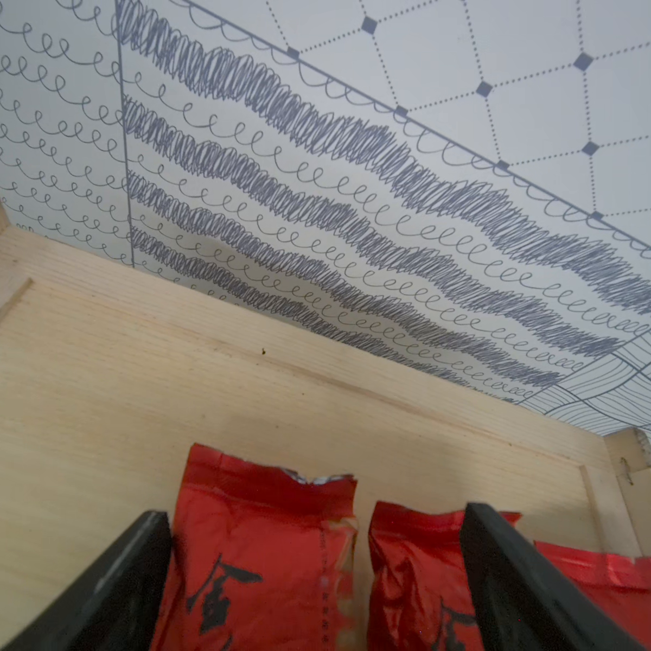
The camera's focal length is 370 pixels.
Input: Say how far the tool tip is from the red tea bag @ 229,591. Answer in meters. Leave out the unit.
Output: 0.024
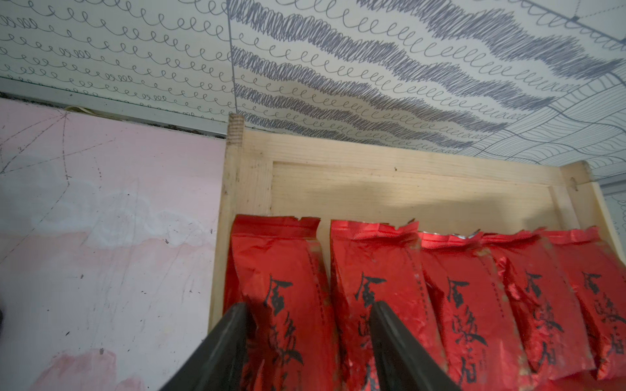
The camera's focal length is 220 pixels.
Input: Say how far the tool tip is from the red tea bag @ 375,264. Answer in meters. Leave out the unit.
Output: 0.039
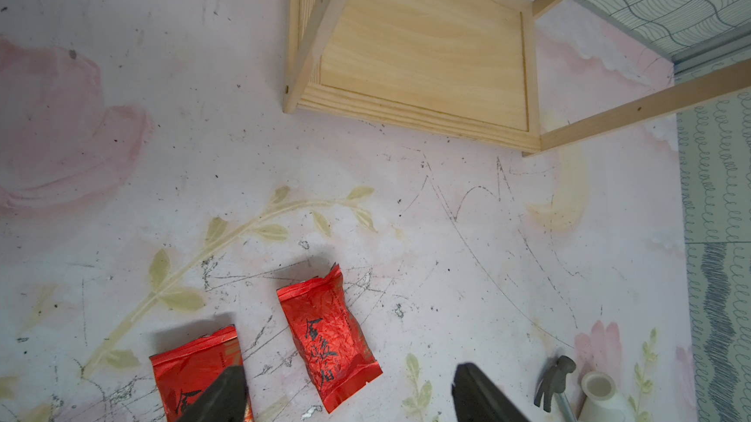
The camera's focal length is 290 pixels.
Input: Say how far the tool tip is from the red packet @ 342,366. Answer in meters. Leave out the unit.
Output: 0.147
